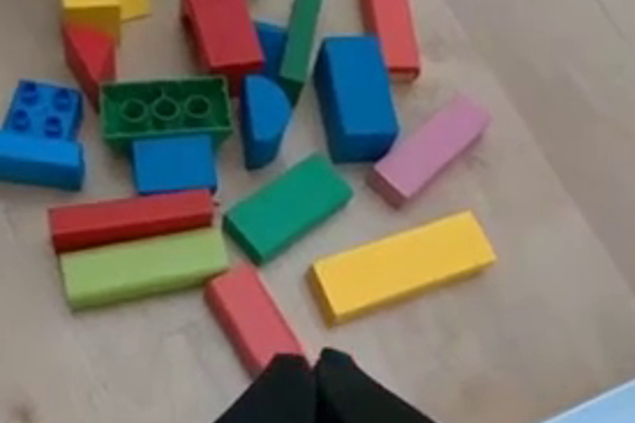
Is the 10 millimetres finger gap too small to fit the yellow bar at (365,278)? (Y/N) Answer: Y.
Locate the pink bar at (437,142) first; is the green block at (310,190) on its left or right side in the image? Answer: left
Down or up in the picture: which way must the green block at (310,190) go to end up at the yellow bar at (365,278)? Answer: down
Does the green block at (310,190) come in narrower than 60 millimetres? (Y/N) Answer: Y.
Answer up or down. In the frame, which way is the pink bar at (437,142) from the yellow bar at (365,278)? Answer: up
